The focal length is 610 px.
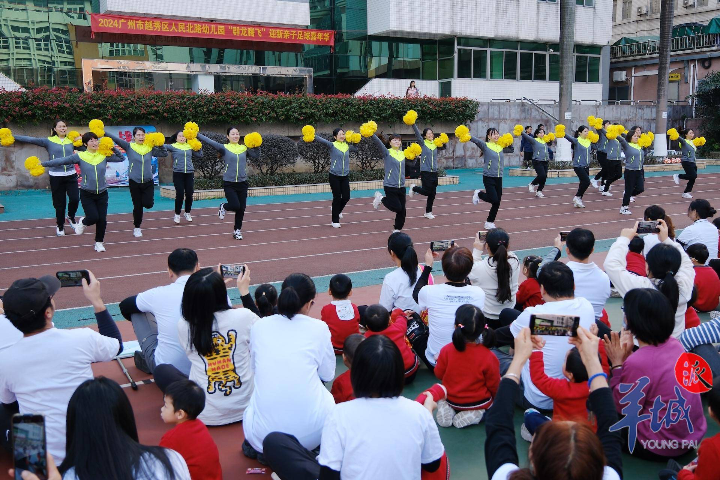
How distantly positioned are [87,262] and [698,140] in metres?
14.6

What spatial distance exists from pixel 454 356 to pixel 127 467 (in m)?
2.25

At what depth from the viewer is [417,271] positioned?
5453 millimetres

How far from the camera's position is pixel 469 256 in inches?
176

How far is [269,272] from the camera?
8.59 metres

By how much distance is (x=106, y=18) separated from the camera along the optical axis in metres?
20.6

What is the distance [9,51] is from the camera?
19938 millimetres

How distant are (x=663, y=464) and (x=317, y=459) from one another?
2116 millimetres

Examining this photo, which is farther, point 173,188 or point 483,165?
point 483,165

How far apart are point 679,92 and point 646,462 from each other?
35.2 metres

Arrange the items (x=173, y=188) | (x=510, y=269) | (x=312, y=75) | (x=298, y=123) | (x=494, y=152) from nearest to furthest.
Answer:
(x=510, y=269) → (x=494, y=152) → (x=173, y=188) → (x=298, y=123) → (x=312, y=75)

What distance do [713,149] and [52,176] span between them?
93.2 ft

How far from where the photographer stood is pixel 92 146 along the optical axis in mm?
9969

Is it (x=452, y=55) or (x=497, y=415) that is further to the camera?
(x=452, y=55)

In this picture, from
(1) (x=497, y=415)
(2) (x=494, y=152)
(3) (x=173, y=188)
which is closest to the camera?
(1) (x=497, y=415)

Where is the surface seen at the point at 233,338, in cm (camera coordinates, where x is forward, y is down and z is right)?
(385, 62, -79)

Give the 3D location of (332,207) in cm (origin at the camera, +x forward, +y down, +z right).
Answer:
(1198, -64, -53)

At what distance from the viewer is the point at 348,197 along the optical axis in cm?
1191

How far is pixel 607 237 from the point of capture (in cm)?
1088

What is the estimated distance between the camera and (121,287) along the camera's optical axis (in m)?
7.91

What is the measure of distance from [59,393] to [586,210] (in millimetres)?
13051

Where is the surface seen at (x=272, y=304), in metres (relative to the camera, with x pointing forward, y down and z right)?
(4.73, 0.50, -0.68)

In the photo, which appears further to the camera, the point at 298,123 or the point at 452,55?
the point at 452,55
